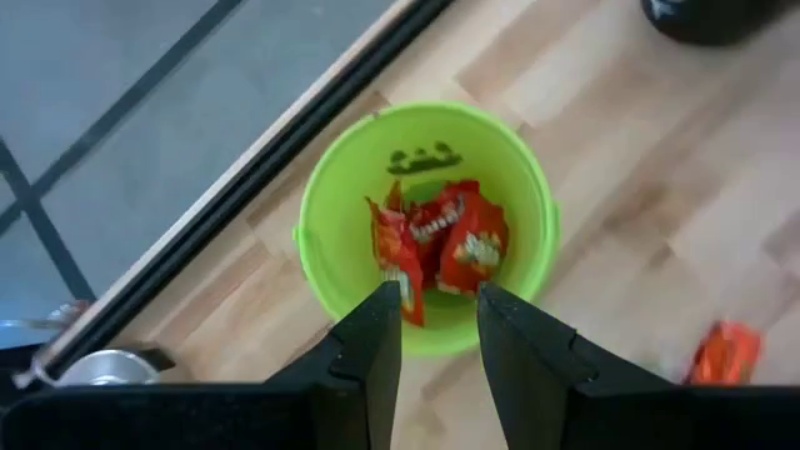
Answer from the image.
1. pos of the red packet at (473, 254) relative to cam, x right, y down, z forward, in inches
(1.8, 0.7, 10.7)
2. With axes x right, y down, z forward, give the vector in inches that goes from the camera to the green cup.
(0.8, -2.4, 11.2)
